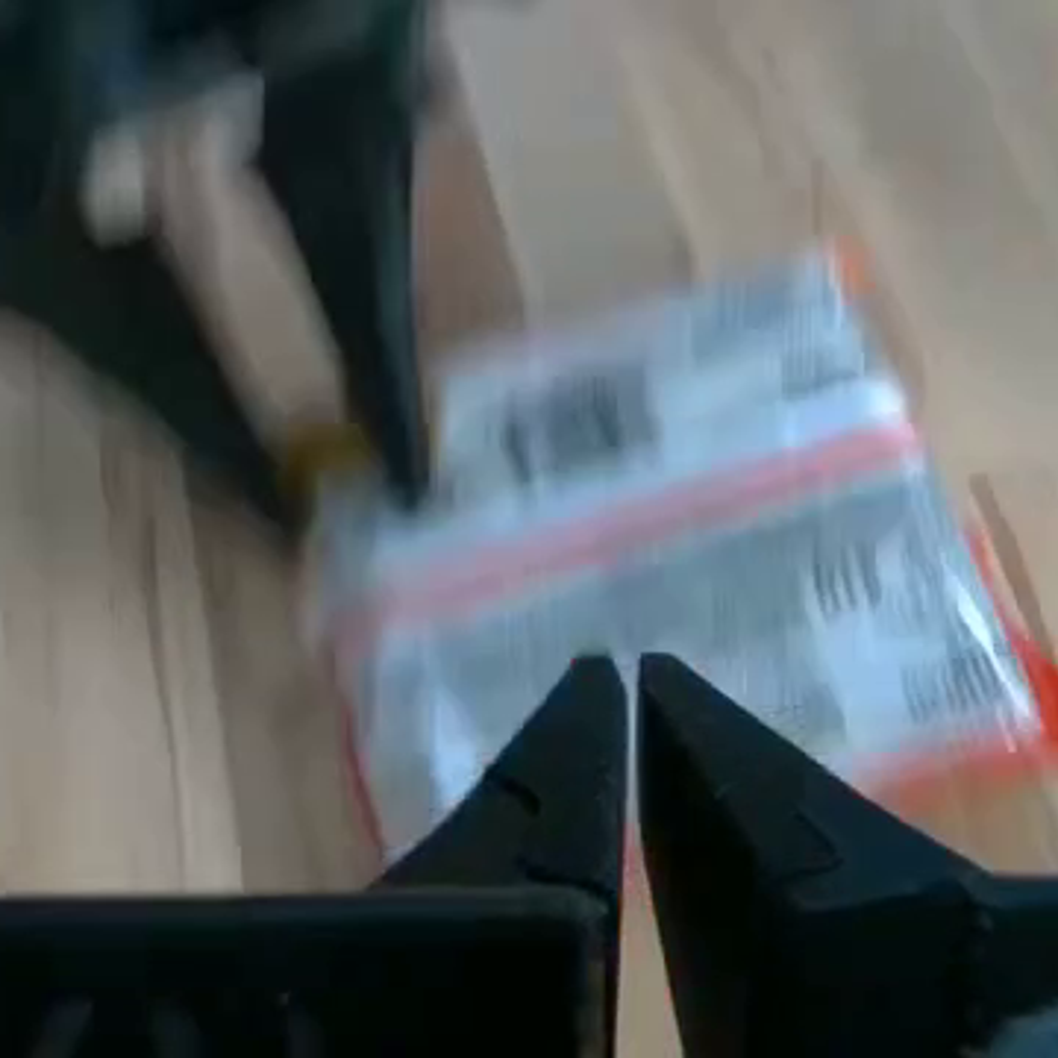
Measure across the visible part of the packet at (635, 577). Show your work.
Real span ≈ 12.3 cm
Endpoints: (339, 659), (945, 493)
Apparent span = √((945 - 339)² + (659 - 493)²) = 628 px
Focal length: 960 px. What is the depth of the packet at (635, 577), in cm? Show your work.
Depth = focal length × real span / apparent span = 960 × 12.3 / 628 = 18.8 cm
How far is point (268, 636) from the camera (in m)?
0.21
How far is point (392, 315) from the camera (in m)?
0.17
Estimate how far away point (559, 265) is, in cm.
23.9
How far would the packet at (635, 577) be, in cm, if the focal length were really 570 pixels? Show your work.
Depth = focal length × real span / apparent span = 570 × 12.3 / 628 = 11.2 cm
